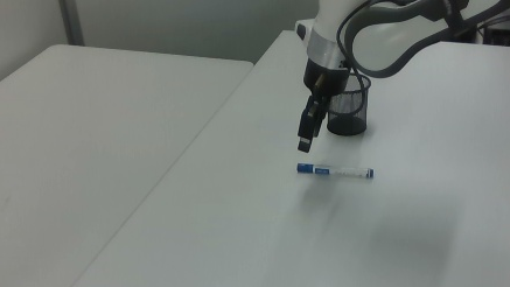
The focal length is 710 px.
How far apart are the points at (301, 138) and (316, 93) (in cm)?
9.4
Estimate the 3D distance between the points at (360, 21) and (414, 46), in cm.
8.5
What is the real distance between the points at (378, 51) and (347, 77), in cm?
18.9
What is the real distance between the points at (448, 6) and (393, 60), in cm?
10.2
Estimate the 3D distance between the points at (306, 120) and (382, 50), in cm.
23.1
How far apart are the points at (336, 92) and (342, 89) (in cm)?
1.3
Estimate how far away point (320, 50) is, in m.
1.14
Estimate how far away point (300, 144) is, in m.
1.26
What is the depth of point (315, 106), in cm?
119.9
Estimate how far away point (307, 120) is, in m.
1.20
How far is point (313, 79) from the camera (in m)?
1.18
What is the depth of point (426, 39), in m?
0.97
